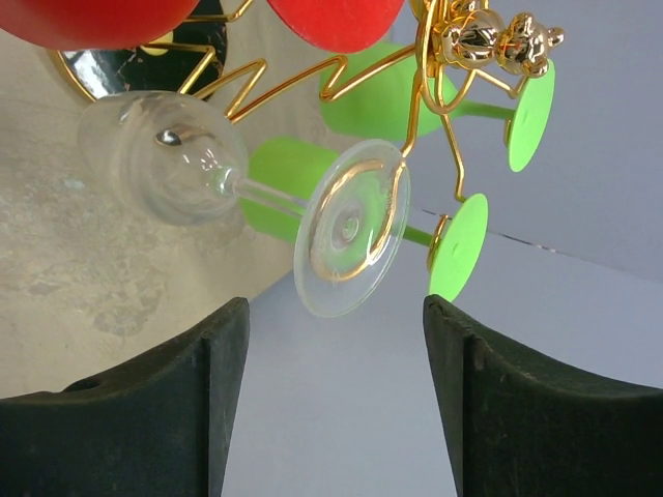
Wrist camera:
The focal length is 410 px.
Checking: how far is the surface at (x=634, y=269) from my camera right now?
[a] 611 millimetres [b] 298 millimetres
a
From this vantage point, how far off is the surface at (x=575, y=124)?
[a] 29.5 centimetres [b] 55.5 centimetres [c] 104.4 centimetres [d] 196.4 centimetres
b
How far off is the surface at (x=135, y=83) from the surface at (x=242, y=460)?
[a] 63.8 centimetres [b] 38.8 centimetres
b
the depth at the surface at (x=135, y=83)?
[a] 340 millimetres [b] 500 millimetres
a
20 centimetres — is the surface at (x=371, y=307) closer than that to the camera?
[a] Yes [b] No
b
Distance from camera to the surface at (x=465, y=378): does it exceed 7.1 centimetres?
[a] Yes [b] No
a
